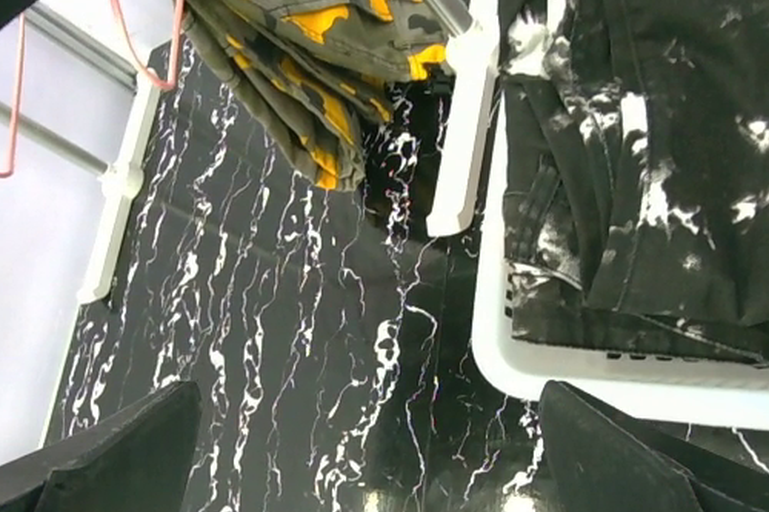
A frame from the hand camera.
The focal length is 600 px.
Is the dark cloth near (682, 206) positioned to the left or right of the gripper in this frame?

To line up with the dark cloth near (682, 206), the gripper must shift right.

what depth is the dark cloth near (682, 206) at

The dark cloth near (682, 206) appears at a camera distance of 29.6 centimetres.

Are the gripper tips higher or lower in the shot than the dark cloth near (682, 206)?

In the shot, the gripper tips appear lower than the dark cloth near (682, 206).

